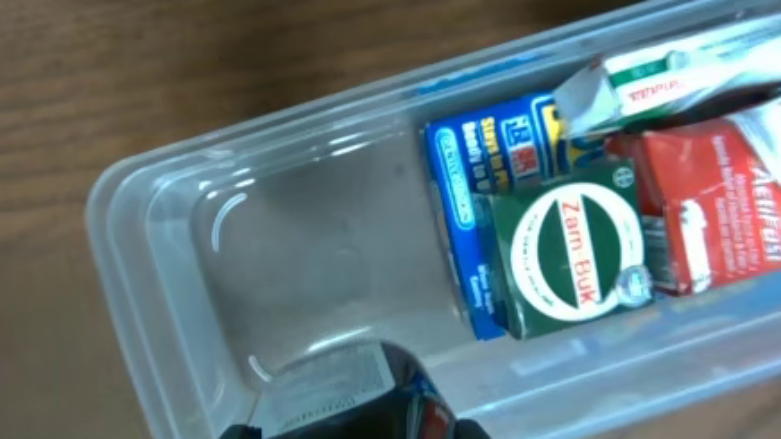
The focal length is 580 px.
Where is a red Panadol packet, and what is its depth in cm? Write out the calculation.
Location: (749, 174)
Edges: (732, 115), (777, 267)
Apparent size = √((777 − 732)² + (267 − 115)²) = 159 px
Actual size ≈ 6.3 cm
Depth = focal length × actual size ÷ apparent size = 580 × 6.3 ÷ 159 = 23.0 cm
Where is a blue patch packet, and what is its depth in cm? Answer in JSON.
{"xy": [498, 149], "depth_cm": 25.5}
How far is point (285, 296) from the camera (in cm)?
28.8
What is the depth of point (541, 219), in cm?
23.0
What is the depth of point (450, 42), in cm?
28.3
